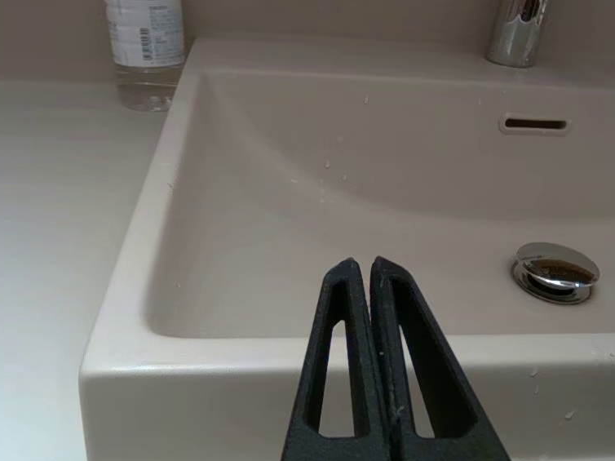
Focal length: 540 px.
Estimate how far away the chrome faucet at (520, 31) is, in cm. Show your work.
Physical span ~ 4.4 cm
Edge pixels: (494, 25), (539, 36)
Span in the image = sqrt((539 - 494)**2 + (36 - 25)**2) = 46 px
Depth = focal length * physical span / span in the image = 540 * 4.4 / 46 = 51.7 cm
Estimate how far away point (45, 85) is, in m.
0.520
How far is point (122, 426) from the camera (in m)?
0.187
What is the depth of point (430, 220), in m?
0.505
